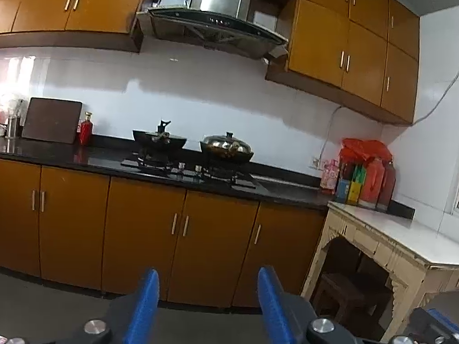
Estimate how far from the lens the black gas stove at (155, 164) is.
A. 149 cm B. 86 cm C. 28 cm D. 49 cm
A
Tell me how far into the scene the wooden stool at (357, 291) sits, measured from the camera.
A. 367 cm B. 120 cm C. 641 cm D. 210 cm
B
